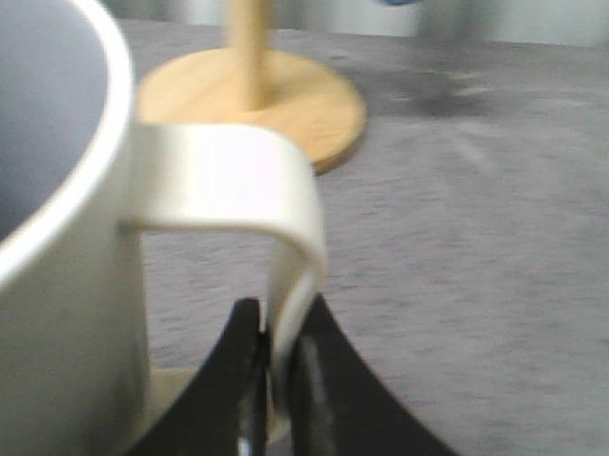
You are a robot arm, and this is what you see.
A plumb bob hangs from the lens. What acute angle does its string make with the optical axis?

~48°

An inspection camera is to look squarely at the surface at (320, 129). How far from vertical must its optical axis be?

~2°

